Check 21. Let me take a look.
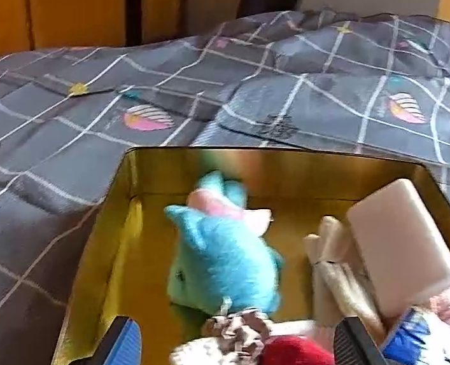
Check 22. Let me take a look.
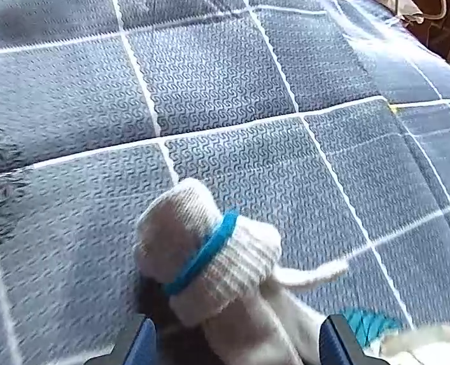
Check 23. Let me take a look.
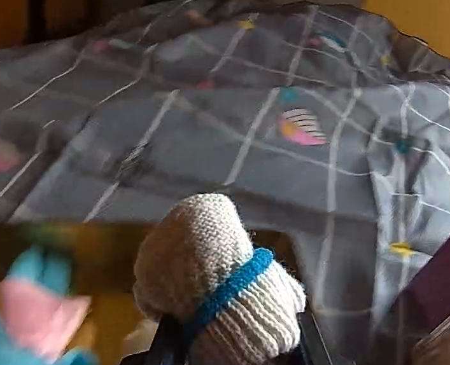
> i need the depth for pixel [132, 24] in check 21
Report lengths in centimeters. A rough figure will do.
117
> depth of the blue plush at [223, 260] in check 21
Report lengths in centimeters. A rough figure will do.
22
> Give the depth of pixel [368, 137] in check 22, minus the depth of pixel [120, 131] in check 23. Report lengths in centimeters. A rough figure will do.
-14
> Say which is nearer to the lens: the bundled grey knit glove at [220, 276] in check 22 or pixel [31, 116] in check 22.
bundled grey knit glove at [220, 276] in check 22
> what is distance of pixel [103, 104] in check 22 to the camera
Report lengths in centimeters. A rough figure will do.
23
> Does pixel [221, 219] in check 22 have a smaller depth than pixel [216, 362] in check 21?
Yep.
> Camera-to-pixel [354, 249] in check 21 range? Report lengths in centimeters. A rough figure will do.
28
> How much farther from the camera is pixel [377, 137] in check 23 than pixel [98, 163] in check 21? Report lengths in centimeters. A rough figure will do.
12
